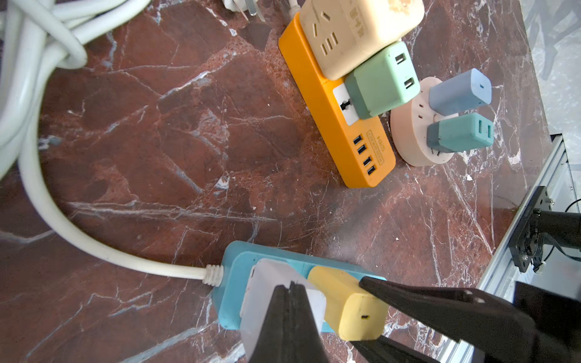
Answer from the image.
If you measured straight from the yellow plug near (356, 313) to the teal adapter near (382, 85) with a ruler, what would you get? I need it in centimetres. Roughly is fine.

15 cm

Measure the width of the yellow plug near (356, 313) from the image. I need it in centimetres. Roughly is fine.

3 cm

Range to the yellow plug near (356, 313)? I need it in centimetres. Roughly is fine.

13 cm

